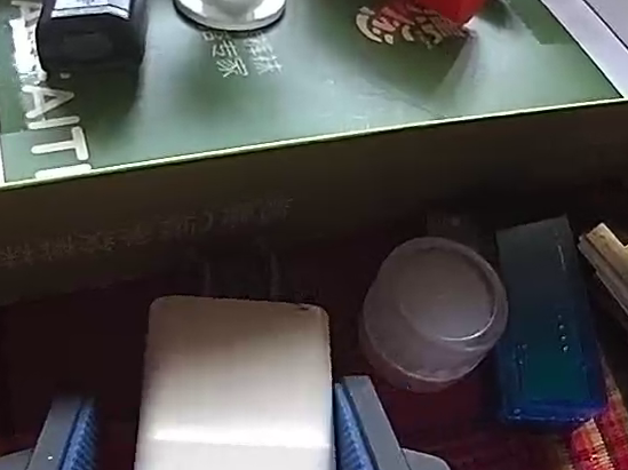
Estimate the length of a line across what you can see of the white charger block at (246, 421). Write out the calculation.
Actual span ~ 3.1 cm
Opposite edges: (141, 415), (332, 427)
Span in pixels = sqrt((332 - 141)**2 + (427 - 415)**2) = 191 px
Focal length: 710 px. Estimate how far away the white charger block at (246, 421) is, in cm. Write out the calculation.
Distance from the camera = focal length * actual span / span in pixels = 710 * 3.1 / 191 = 11.5 cm
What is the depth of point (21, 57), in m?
0.184
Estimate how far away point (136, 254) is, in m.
0.135
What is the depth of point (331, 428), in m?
0.109
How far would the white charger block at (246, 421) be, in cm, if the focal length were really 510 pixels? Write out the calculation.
Distance from the camera = focal length * actual span / span in pixels = 510 * 3.1 / 191 = 8.3 cm
